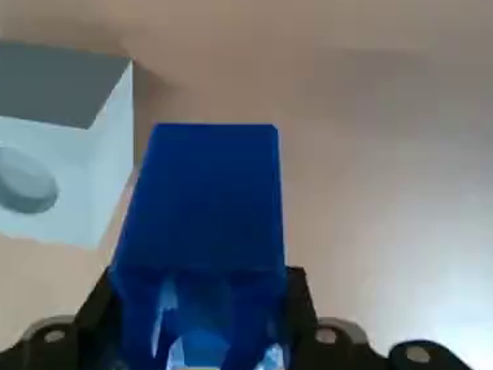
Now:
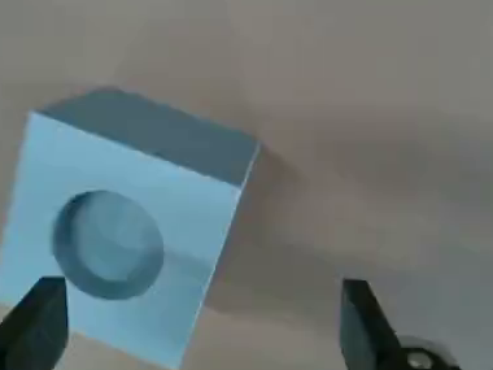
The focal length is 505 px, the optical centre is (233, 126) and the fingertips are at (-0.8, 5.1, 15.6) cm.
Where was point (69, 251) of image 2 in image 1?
out of view
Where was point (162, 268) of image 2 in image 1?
[58, 190]
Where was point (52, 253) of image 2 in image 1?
out of view
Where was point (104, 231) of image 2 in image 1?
[17, 166]
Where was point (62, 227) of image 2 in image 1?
out of view
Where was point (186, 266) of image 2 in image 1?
[74, 186]
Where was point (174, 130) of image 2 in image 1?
[46, 78]
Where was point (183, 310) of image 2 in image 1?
[85, 213]
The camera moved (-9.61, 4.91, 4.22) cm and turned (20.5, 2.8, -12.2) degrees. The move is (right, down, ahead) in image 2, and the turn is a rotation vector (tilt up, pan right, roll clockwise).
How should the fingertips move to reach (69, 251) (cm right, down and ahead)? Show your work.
Same point in image 1: out of view, so can't triangulate
Depth by eye ≈ 22.1 cm
Right of the camera = (x − centre x) × depth ÷ focal length = (69 − 233) × 22.1 ÷ 505 = -7.2 cm
Down from the camera = (y − centre y) × depth ÷ focal length = (251 − 126) × 22.1 ÷ 505 = 5.5 cm
From the fingertips = (right, down, depth) − fingertips = (-7.2, 5.5, 22.1) − (-0.8, 5.1, 15.6) = (-6.4, 0.4, 6.5) cm
Would closing now pinch that exact spot? no
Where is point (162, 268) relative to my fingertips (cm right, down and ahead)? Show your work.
Same point in image 1: (58, 190)
Lens distortion: small
Corrected for the turn = (58, 190) rotated by (-20.5, -2.8, 12.2) degrees = (-22, 344)
Shift in x = -22 − 162 = -184 px
Pixels from centre = -22 − 233 = -255 px
Depth = (focal length × move right − pixels from centre × move ahead) ÷ shift = (505 × (-9.61) − (-255) × 4.22) ÷ (-184) = (-4853.05 − (-1076.1)) ÷ (-184) = -3776.95 ÷ (-184) = 20.5 cm
Right of the camera = (x − centre x) × depth ÷ focal length = (162 − 233) × 20.5 ÷ 505 = -2.9 cm
Down from the camera = (y − centre y) × depth ÷ focal length = (268 − 126) × 20.5 ÷ 505 = 5.8 cm
From the fingertips = (right, down, depth) − fingertips = (-2.9, 5.8, 20.5) − (-0.8, 5.1, 15.6) = (-2.1, 0.7, 4.9) cm
Would closing now pinch that exact spot? no
